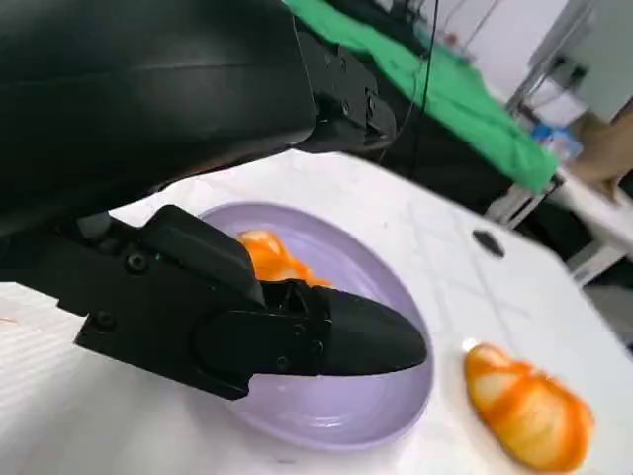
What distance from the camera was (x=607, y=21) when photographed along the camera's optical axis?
1061 mm

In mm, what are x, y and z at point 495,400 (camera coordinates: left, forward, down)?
(-128, 287, 120)

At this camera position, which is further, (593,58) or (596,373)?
(593,58)

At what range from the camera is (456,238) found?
53.5 cm

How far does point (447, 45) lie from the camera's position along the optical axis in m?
1.445

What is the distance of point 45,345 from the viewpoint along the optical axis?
192 mm

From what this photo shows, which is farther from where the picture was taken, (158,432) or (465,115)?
(465,115)

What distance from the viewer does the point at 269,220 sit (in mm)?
325

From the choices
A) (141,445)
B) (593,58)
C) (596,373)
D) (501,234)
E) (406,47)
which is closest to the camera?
(141,445)

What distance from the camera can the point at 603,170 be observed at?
1048 millimetres

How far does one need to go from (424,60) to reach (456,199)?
0.362 meters

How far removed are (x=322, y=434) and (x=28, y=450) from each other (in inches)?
5.30

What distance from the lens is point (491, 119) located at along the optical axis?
2.593ft

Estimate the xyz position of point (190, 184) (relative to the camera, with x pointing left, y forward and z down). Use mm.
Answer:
(116, 344, -48)

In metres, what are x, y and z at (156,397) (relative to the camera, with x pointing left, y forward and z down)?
(0.085, 0.199, 0.082)

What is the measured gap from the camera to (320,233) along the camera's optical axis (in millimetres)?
343

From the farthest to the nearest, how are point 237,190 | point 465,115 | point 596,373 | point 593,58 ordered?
point 593,58, point 465,115, point 596,373, point 237,190

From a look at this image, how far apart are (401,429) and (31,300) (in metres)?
0.215

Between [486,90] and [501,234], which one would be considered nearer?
[501,234]

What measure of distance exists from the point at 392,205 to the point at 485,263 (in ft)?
0.483

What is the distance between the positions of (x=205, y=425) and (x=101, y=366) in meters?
0.061

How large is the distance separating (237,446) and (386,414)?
0.095 metres

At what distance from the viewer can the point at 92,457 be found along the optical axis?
16.8cm
